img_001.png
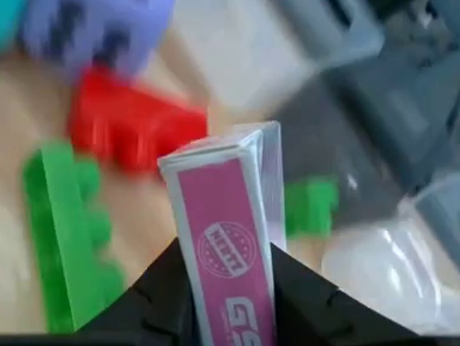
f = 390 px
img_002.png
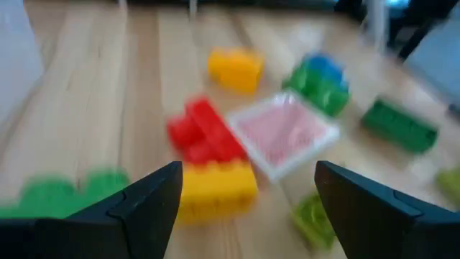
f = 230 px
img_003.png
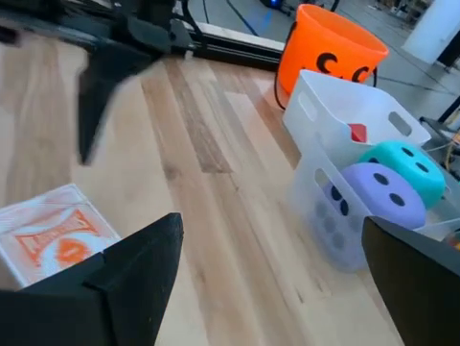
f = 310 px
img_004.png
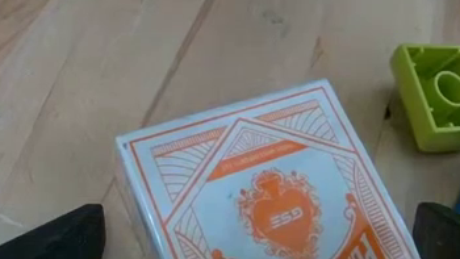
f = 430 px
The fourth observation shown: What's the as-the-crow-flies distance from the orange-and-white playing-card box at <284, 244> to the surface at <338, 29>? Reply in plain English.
I'd say 96 millimetres.
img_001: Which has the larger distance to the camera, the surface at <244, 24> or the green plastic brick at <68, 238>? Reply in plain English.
The more distant is the surface at <244, 24>.
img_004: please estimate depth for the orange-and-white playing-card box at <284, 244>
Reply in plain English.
Maybe 104 millimetres.
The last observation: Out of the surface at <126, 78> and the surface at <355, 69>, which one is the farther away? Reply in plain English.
The surface at <355, 69> sits farther back.
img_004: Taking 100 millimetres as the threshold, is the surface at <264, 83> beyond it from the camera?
Yes
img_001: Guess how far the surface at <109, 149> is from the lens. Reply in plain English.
It's about 238 millimetres away.
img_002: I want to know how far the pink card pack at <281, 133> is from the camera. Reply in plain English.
The pink card pack at <281, 133> sits about 195 millimetres away.
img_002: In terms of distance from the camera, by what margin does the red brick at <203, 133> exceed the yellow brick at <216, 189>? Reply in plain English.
29 millimetres farther.
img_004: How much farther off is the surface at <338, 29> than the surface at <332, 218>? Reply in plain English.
It's 56 millimetres farther away.
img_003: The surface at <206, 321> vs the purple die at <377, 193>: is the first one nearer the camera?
Yes
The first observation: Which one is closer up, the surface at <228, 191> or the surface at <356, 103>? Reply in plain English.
The surface at <228, 191>, I think.
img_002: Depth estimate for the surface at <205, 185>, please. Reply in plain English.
About 139 millimetres.
